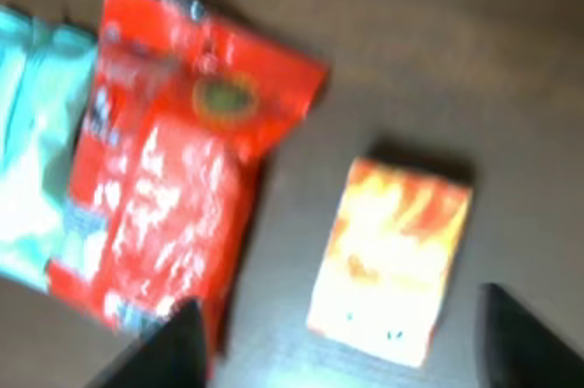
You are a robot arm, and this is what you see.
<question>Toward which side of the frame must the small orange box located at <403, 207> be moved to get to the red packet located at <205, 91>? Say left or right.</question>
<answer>Left.</answer>
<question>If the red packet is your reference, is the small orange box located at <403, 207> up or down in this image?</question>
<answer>Down.</answer>
